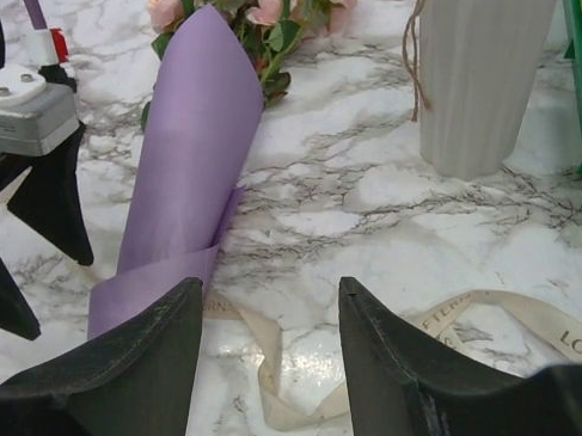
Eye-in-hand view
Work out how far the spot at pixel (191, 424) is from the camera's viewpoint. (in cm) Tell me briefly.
About 37.7 centimeters from the camera.

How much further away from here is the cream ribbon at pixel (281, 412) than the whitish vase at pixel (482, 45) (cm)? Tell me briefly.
My estimate is 8.2 centimeters.

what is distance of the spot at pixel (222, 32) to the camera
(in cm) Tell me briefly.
It's about 45.0 centimeters away.

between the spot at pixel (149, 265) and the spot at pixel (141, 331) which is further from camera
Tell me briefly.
The spot at pixel (149, 265) lies farther out.

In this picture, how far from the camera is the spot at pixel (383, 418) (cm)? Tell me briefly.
About 8.0 centimeters.

